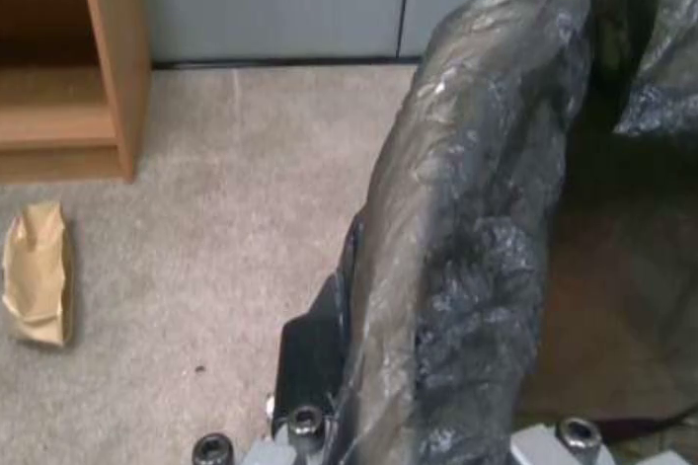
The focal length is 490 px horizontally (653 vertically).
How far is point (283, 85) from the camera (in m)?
1.120
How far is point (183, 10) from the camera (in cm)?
105.8
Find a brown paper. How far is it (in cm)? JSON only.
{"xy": [37, 254], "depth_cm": 71.1}
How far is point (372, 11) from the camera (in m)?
1.115
